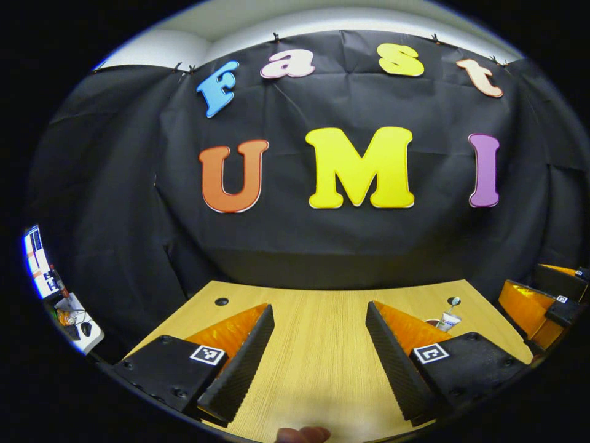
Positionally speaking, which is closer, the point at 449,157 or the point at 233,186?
the point at 449,157

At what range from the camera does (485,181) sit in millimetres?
231

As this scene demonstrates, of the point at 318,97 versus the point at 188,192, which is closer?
the point at 318,97

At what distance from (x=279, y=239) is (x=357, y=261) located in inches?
6.44

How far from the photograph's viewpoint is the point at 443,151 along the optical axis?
26.8 cm

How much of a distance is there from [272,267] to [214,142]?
0.336m

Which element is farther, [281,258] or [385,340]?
[281,258]

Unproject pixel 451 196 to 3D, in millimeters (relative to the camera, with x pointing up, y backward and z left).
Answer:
(55, -275, -284)

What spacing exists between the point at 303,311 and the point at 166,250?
416 millimetres

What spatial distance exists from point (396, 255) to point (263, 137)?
374 millimetres

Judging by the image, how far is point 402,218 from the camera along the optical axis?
0.331 metres

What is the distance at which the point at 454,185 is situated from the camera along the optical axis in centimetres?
26.8

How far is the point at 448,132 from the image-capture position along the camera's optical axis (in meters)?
0.253

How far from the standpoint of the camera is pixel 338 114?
11.83 inches

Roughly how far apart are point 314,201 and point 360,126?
178 mm

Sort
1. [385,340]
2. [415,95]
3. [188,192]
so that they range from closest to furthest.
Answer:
[385,340], [415,95], [188,192]

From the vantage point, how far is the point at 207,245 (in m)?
0.428

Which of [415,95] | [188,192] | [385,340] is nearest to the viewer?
[385,340]

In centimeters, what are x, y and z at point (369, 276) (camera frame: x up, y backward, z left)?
(-13.2, -37.7, -15.3)

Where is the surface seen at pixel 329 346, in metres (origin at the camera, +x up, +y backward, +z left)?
(-0.251, -0.279, -0.052)

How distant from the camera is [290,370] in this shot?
234 millimetres

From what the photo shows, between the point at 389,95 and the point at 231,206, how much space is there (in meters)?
0.396

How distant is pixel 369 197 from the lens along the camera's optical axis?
334mm
